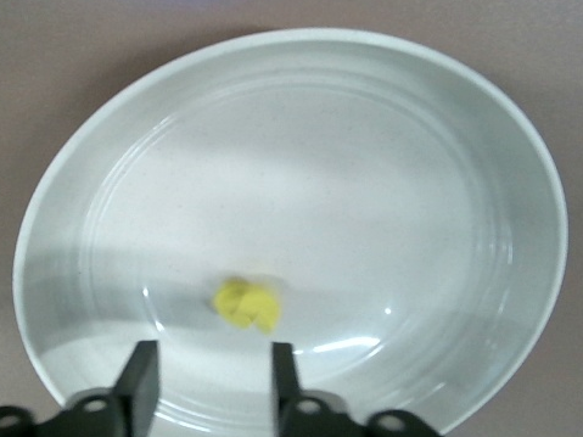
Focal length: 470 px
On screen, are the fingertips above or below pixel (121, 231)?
below
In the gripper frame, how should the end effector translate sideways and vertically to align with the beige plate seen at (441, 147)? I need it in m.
right 0.08 metres, then up 0.08 metres
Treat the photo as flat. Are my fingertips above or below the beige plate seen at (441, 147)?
below
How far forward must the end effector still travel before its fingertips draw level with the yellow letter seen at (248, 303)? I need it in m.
0.02 metres
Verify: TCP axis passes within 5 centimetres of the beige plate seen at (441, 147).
no
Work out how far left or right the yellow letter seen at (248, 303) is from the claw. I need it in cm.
right 1 centimetre
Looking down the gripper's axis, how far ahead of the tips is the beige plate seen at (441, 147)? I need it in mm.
10 millimetres
